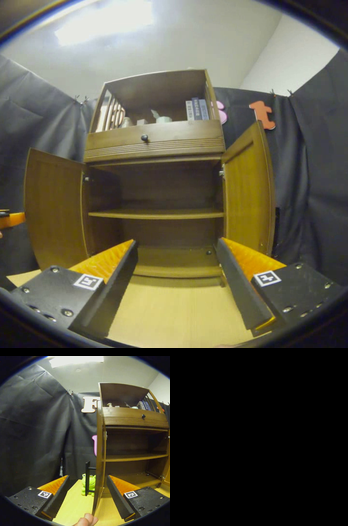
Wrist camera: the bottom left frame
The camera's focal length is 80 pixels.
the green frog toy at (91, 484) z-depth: 471 mm.
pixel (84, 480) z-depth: 501 mm.
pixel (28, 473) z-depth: 339 mm.
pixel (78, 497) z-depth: 435 mm.
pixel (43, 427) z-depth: 498 mm.
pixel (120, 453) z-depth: 711 mm.
